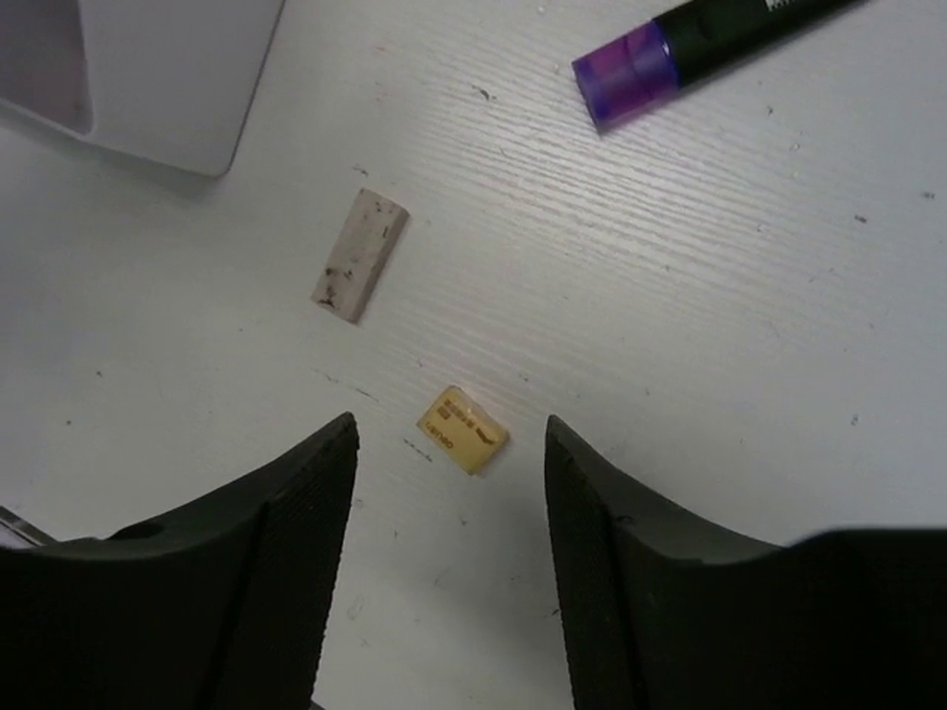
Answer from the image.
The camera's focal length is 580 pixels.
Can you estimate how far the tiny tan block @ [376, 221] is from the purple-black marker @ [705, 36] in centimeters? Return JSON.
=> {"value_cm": 14.1}
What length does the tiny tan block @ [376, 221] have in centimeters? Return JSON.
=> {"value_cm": 5.3}
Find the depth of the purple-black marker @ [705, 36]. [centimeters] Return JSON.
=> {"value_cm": 20.3}
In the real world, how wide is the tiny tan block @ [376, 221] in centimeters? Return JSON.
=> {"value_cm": 2.2}
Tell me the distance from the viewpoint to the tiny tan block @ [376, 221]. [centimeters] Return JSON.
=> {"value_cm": 24.3}
